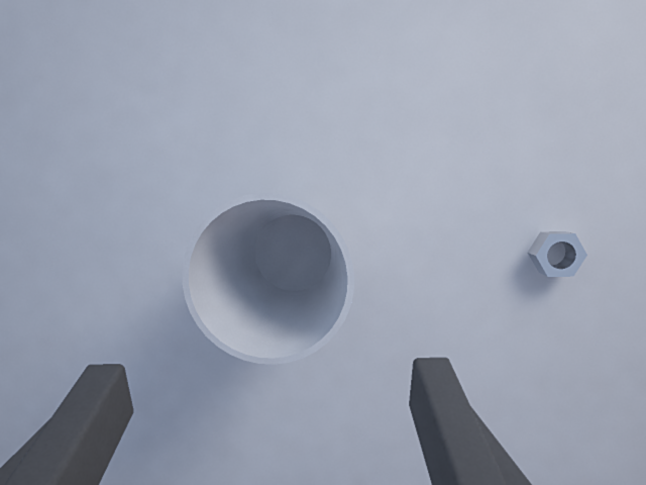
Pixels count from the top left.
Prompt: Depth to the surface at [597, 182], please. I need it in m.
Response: 0.273 m

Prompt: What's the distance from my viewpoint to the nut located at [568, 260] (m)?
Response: 0.273 m

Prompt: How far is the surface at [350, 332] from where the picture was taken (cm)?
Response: 29.5 cm

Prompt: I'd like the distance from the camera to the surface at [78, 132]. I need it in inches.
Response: 11.5 in

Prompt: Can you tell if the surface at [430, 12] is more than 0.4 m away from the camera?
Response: nope

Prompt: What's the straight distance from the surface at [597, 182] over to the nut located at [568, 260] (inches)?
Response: 2.0 in

